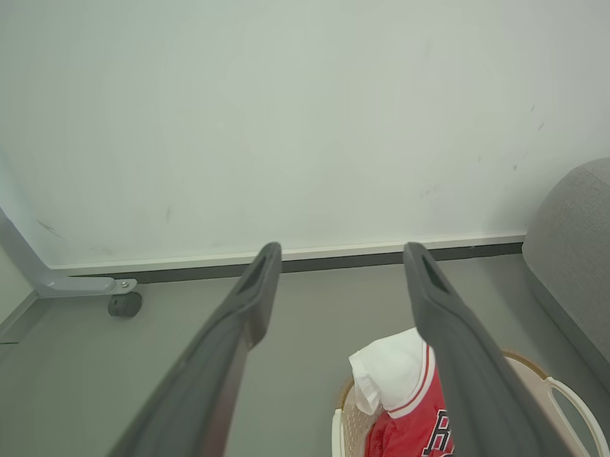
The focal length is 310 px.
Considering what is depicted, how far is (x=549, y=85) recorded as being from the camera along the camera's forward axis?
532 mm

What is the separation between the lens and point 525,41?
49.5cm

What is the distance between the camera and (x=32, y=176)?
2.081ft

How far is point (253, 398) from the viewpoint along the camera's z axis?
0.531m

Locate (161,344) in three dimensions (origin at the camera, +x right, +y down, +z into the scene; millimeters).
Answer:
(-287, 236, 634)

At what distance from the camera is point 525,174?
2.067 ft

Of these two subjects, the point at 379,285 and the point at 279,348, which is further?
the point at 379,285

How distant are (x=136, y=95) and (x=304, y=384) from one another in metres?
0.587

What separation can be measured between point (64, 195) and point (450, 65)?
785mm

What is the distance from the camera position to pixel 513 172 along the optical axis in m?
0.629

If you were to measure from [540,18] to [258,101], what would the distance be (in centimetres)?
50.9

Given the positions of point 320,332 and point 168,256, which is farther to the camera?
point 168,256

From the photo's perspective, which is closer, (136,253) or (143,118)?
(143,118)

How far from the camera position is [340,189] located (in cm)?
65.2

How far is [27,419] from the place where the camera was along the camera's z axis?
20.78 inches

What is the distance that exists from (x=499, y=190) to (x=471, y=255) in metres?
0.186

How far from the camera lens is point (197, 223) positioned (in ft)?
2.283

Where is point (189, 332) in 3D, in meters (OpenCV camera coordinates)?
(-0.237, 0.217, 0.652)

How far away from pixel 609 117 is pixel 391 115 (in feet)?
1.557

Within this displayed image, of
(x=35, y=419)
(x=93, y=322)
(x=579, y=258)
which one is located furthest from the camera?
(x=93, y=322)

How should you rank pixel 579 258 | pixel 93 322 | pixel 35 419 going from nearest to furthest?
pixel 579 258 → pixel 35 419 → pixel 93 322

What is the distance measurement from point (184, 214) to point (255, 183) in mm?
172

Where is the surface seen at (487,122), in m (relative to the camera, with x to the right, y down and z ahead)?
(0.364, -0.214, 0.573)
